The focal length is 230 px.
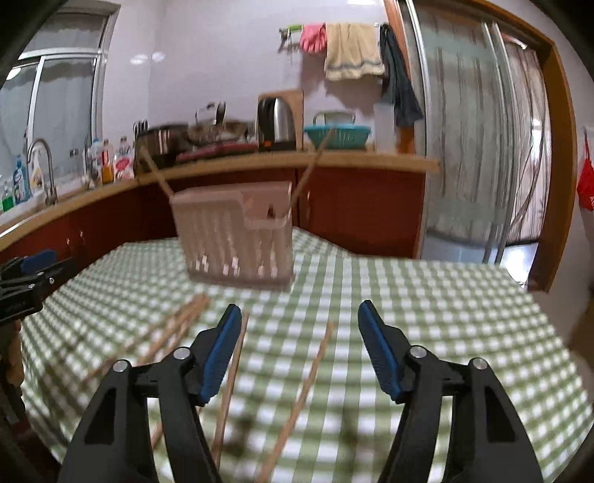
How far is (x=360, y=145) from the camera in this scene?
85.0cm

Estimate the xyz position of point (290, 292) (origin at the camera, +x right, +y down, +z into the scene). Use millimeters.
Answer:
(-12, 61, 327)

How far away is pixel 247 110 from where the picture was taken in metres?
1.08

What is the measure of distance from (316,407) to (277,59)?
140.6cm

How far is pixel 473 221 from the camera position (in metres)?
1.17

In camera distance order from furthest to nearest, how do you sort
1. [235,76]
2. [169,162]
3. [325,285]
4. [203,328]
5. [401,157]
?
[235,76] > [169,162] > [401,157] > [325,285] > [203,328]

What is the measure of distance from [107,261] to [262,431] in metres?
0.58

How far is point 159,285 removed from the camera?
348mm

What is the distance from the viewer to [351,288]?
32.9cm

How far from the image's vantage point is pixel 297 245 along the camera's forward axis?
54.8cm

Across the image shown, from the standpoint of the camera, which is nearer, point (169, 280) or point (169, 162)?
point (169, 280)

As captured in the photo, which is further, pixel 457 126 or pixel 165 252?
pixel 457 126

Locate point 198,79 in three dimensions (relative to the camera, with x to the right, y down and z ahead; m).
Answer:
(-0.639, -1.093, 1.042)

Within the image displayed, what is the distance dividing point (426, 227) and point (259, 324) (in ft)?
4.56

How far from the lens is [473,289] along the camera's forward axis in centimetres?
29.1

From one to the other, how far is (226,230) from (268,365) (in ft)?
0.59

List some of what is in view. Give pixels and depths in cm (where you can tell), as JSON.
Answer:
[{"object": "glass sliding door", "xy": [472, 141]}, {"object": "pale pink slotted utensil holder", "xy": [236, 236], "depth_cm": 29.6}]

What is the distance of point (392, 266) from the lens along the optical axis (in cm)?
37.9
